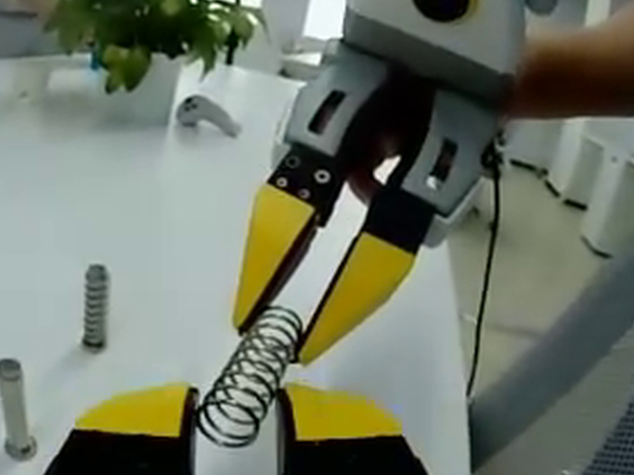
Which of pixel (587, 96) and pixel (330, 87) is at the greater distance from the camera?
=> pixel (587, 96)
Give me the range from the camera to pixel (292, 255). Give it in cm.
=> 16.0 cm
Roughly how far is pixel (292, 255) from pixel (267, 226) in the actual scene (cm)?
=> 1.3 cm
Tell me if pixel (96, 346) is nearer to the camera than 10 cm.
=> no
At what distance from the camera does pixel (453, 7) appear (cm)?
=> 16.3 cm
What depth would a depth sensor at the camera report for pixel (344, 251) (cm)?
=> 49.1 cm
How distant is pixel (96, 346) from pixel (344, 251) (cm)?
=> 27.7 cm
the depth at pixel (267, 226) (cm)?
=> 16.0 cm
